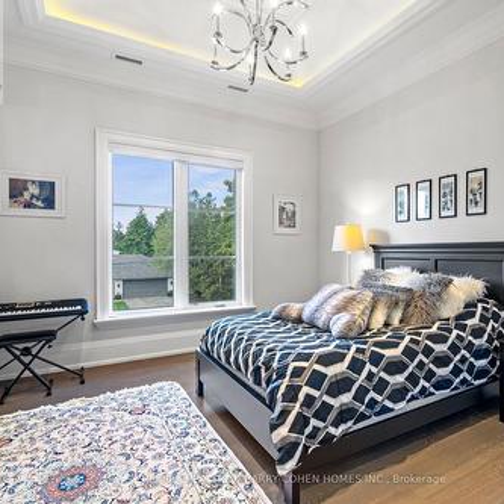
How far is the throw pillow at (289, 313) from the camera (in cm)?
293.3
